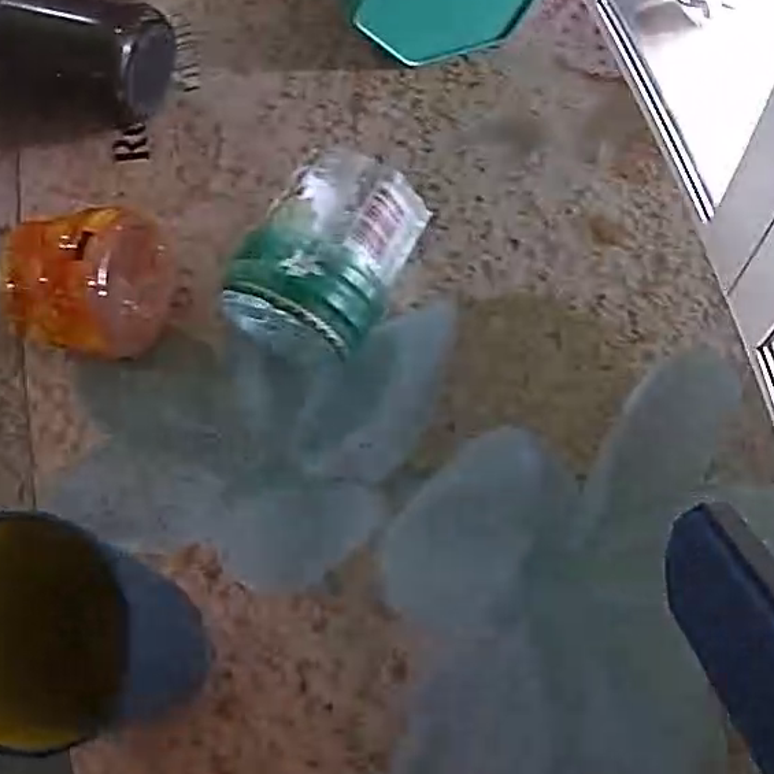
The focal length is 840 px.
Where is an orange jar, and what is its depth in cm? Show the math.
Pixel: (86, 278)
Opposite edges: (73, 351), (97, 207)
Span in the image = √((97 - 73)² + (351 - 207)²) = 146 px
Real span ≈ 6.1 cm
Depth = focal length × real span / span in the image = 840 × 6.1 / 146 = 35.1 cm
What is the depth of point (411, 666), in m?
0.31
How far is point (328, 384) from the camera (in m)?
0.37
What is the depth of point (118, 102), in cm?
40.2
